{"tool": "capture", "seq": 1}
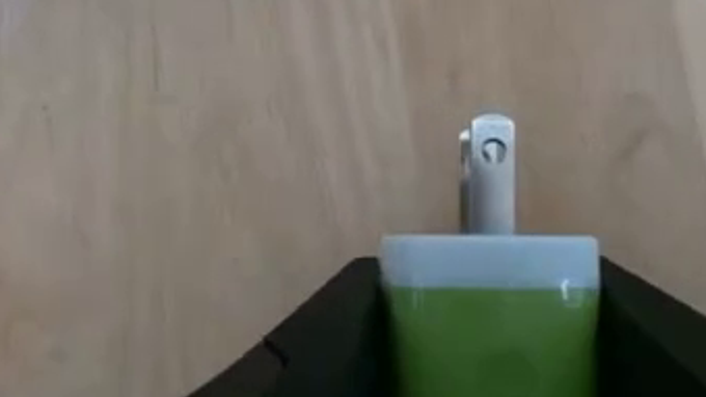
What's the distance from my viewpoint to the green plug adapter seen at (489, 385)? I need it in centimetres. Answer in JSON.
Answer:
{"result_cm": 8}
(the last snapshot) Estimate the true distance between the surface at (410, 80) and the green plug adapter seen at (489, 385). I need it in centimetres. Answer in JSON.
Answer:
{"result_cm": 6}
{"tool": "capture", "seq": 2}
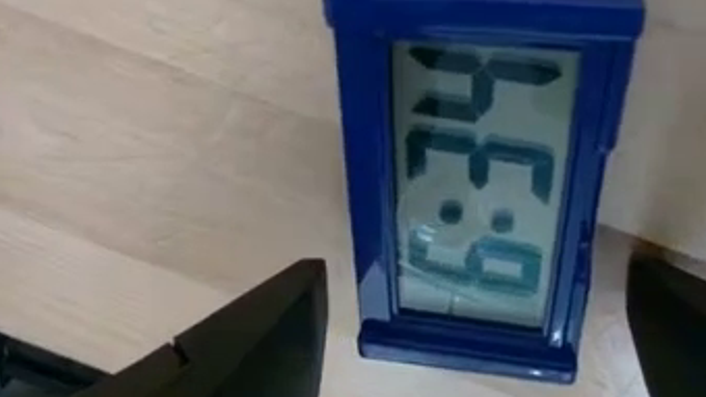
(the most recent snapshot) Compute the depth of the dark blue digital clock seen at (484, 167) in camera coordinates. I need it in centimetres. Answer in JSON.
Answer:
{"result_cm": 9}
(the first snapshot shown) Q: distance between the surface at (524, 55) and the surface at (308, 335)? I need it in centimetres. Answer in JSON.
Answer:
{"result_cm": 7}
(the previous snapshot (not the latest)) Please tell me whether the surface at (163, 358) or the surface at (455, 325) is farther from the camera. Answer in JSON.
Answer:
{"result": "surface at (163, 358)"}
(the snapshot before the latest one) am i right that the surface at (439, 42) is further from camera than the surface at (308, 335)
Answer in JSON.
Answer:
{"result": true}
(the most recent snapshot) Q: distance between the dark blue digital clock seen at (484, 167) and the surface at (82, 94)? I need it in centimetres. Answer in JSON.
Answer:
{"result_cm": 7}
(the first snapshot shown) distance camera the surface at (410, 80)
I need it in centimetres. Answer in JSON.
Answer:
{"result_cm": 12}
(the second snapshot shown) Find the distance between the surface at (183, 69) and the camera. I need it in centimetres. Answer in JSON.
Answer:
{"result_cm": 10}
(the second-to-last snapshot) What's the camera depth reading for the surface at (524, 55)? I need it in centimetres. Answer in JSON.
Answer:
{"result_cm": 12}
